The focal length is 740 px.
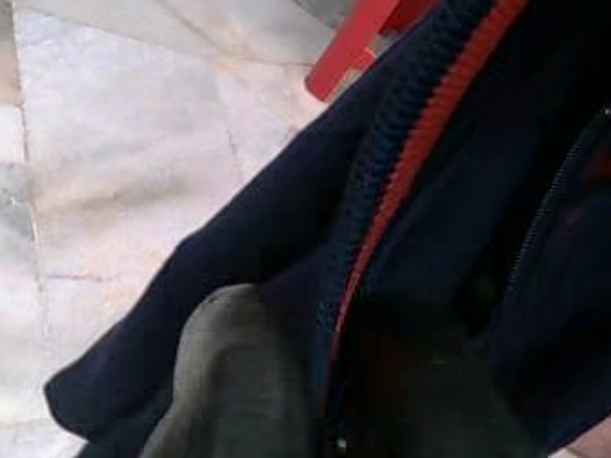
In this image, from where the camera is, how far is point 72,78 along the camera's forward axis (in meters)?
1.092

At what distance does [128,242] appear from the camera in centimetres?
95.5

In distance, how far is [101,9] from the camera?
1.212 m

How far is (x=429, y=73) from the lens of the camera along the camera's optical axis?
68mm

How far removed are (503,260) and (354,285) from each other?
3.7 cm

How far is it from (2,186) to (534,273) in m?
0.927

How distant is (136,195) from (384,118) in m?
0.969

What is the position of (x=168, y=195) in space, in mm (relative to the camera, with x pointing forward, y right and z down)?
(1031, -195, -46)

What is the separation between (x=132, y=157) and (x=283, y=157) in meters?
0.955

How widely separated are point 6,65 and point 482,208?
1087mm

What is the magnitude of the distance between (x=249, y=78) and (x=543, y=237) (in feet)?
3.889

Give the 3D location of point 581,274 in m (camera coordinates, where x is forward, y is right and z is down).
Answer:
(0.115, 0.043, 0.007)

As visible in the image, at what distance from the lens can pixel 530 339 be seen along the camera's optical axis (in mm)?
122

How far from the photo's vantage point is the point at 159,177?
104.5 cm

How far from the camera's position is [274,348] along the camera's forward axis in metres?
0.070

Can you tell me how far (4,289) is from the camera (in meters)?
0.848

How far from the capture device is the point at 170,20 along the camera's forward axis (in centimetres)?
126.5

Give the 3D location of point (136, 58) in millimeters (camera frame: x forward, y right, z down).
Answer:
(1175, -274, -273)
